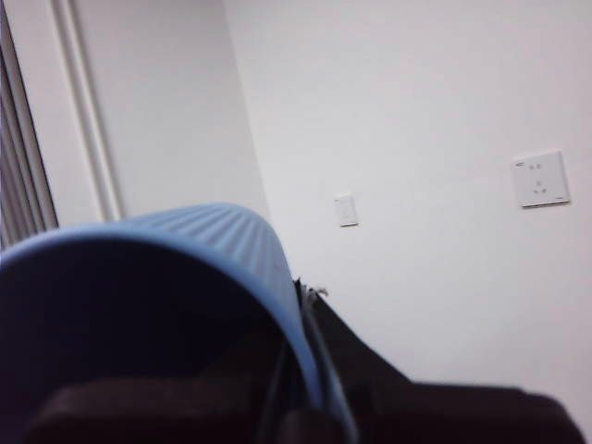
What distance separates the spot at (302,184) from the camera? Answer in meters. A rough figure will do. roughly 1.18 m
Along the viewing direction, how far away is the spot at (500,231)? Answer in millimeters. roughly 824 mm
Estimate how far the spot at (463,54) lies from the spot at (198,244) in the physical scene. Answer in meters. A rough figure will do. roughly 0.85 m
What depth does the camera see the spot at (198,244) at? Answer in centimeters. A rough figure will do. roughly 9 cm
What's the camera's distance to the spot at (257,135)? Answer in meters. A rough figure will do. roughly 1.25 m
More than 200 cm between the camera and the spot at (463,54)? no
